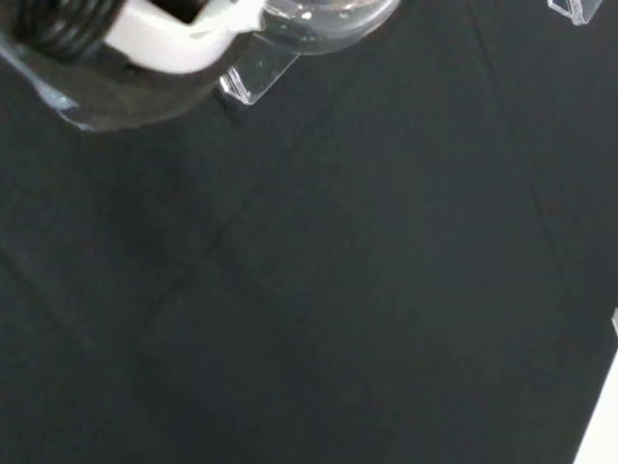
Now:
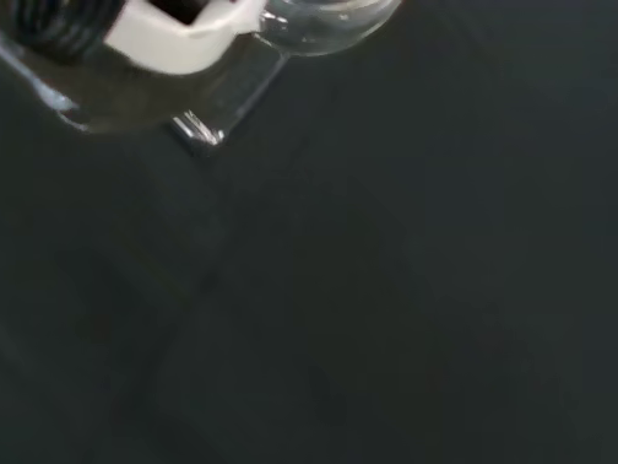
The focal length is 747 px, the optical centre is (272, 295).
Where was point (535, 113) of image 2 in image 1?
[513, 124]
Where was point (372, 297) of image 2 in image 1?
[347, 275]
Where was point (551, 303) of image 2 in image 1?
[484, 302]
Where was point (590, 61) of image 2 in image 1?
[567, 82]
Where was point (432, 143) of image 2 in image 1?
[425, 137]
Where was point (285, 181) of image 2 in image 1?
[299, 153]
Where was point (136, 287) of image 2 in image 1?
[156, 235]
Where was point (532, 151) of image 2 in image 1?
[502, 160]
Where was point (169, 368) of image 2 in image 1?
[171, 316]
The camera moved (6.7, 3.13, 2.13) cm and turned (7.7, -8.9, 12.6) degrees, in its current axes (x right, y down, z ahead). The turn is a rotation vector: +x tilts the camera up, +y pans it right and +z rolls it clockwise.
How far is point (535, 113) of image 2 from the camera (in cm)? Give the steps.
Same point in image 1: (513, 124)
Lens distortion: small
Corrected for the turn = (513, 124) rotated by (-7.7, 8.9, -12.6) degrees = (605, 157)
Shift in x = 605 - 535 = 70 px
Pixels from centre = 605 - 272 = 333 px
Depth = (focal length * move right - pixels from centre * move ahead) / shift = (747 * 6.7 - 333 * 2.13) / 70 = (5004.9 - 709.29) / 70 = 4295.61 / 70 = 61.4 cm
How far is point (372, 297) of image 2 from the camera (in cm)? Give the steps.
Same point in image 1: (347, 275)
Lens distortion: small
Corrected for the turn = (347, 275) rotated by (-7.7, 8.9, -12.6) degrees = (472, 346)
Shift in x = 472 - 372 = 100 px
Pixels from centre = 472 - 272 = 200 px
Depth = (focal length * move right - pixels from centre * move ahead) / shift = (747 * 6.7 - 200 * 2.13) / 100 = (5004.9 - 426) / 100 = 4578.9 / 100 = 45.8 cm
